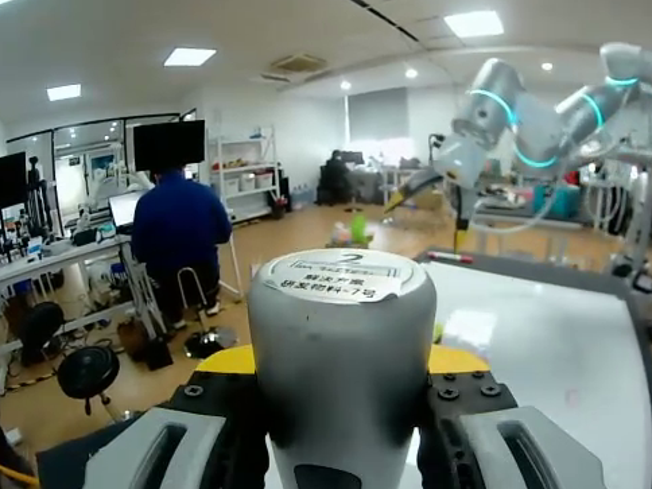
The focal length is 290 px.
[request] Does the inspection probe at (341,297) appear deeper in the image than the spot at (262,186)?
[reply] No
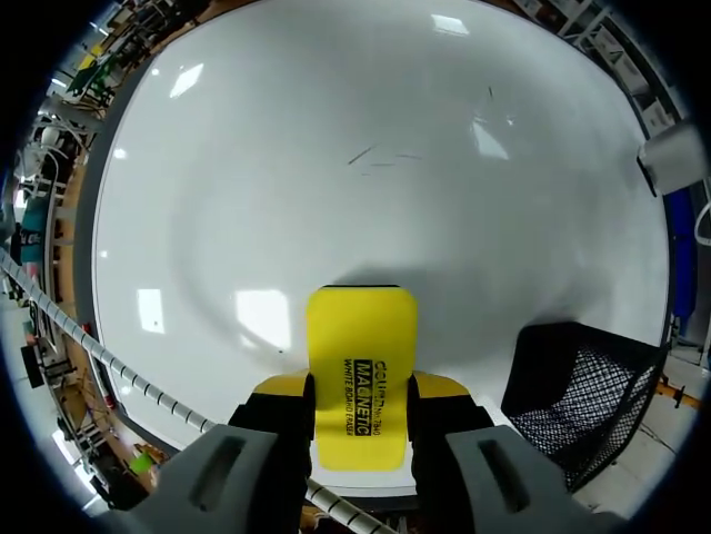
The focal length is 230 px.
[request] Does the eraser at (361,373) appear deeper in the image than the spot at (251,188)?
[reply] No
